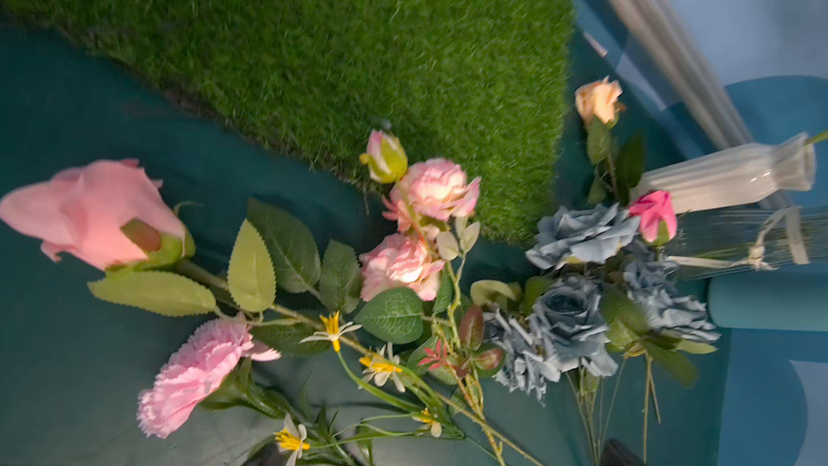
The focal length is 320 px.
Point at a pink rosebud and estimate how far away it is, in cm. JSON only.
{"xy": [653, 208], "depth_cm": 33.9}
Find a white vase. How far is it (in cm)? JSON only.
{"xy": [733, 176], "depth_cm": 32.9}
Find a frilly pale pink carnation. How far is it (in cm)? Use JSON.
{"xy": [198, 366], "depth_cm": 17.1}
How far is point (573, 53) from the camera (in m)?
0.375
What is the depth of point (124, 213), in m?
0.153
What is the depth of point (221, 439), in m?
0.212
